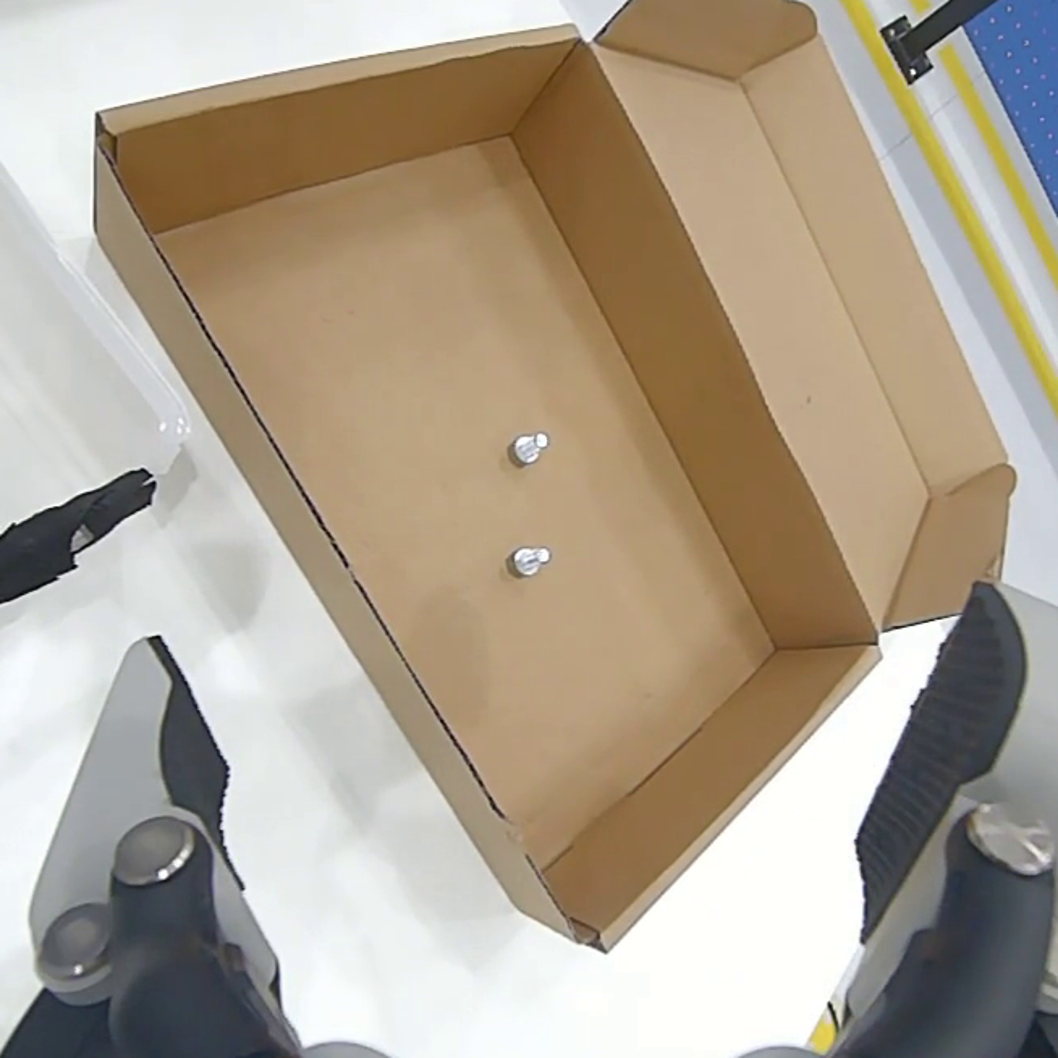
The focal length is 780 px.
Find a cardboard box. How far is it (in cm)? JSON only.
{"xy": [647, 246], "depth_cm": 37.4}
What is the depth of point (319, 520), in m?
0.266
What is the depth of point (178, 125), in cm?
24.5
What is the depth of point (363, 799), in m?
0.313
